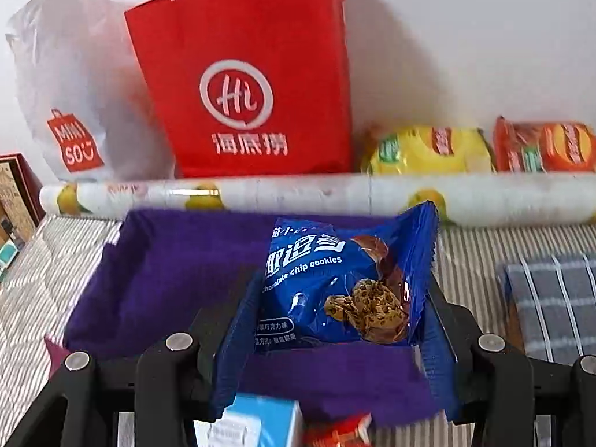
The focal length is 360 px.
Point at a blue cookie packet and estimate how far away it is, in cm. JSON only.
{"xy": [333, 286], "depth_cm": 10.1}
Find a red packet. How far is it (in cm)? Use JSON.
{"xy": [343, 446], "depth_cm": 20.5}
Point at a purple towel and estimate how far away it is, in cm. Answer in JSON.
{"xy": [172, 263], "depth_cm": 37.8}
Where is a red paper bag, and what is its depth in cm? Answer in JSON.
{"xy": [243, 59], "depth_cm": 33.0}
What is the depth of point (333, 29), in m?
0.31
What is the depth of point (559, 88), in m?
0.44
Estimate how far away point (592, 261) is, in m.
0.30
